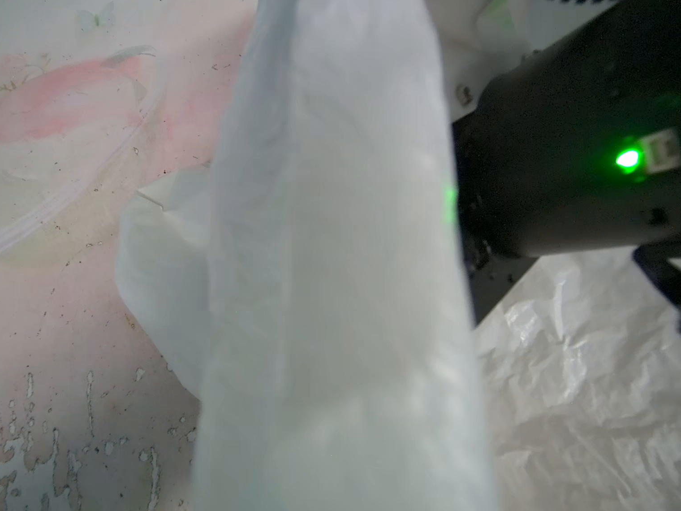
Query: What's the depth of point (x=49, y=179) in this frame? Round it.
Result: By my estimate, point (x=49, y=179) is 24 cm from the camera.
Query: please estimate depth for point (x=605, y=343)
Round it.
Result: The estimated depth of point (x=605, y=343) from the camera is 24 cm.
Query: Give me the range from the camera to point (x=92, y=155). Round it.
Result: The range from the camera to point (x=92, y=155) is 25 cm.
